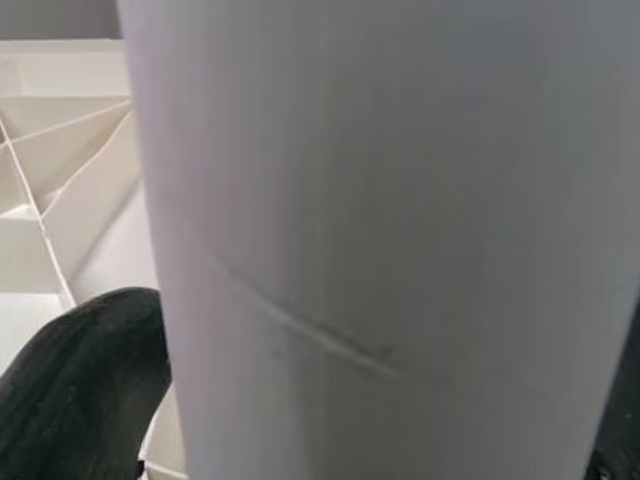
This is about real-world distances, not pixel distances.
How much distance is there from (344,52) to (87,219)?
268mm

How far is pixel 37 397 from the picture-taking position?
0.200ft

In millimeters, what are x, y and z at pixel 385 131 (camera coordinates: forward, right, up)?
(44, 5, 8)

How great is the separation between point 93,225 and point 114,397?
0.231m

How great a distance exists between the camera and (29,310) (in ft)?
0.770

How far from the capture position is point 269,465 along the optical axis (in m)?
0.057

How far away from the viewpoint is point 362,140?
4.5 centimetres

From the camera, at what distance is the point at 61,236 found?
0.844 feet

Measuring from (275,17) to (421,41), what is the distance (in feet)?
0.034

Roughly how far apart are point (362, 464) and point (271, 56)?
0.036m

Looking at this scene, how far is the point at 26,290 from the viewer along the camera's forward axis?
244mm

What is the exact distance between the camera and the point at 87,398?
65 mm

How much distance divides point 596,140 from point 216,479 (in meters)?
0.049

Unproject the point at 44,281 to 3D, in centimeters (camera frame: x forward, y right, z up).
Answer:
(24.3, -11.3, -1.7)

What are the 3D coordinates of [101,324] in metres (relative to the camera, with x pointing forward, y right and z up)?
(0.073, -0.027, -0.010)

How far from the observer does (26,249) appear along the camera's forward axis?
0.244 m

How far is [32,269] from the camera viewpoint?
24.4 centimetres
